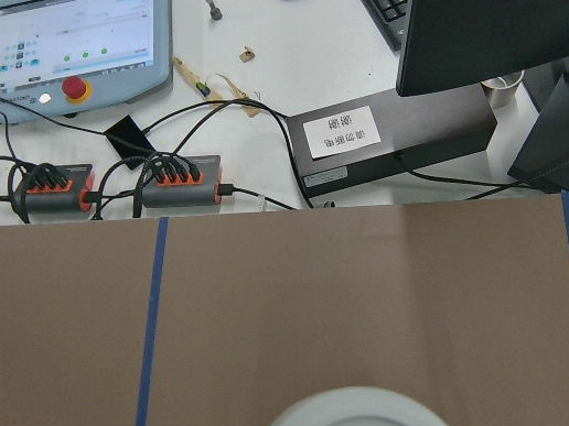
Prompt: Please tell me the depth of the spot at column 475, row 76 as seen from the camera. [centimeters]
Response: Approx. 48.4 centimeters.

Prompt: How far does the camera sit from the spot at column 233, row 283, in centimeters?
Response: Approx. 50.3 centimeters.

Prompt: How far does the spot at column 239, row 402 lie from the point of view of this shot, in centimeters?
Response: Approx. 46.6 centimeters.

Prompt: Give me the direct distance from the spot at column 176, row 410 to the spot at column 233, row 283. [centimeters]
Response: Approx. 12.3 centimeters.

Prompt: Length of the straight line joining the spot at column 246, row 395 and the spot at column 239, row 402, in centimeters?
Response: Approx. 0.8 centimeters.

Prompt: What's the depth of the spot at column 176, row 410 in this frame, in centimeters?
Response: Approx. 47.4 centimeters.

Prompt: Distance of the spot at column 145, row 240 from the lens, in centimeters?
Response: Approx. 53.4 centimeters.

